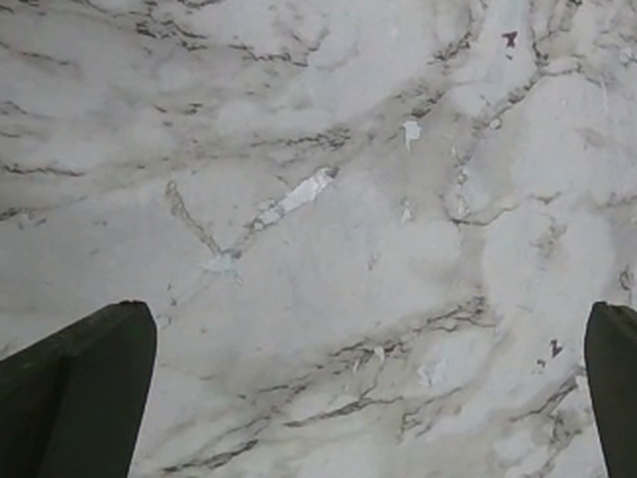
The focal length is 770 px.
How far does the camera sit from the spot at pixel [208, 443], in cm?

23.8 cm or so.

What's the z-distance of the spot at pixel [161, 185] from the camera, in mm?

Looks like 201 mm.

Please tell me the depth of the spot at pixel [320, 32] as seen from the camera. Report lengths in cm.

I'd estimate 20.9 cm.

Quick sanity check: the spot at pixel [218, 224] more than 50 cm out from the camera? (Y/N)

N

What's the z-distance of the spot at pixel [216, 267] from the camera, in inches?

Roughly 8.6 in.

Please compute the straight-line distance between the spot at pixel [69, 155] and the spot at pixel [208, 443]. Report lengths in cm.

They're about 10.0 cm apart.

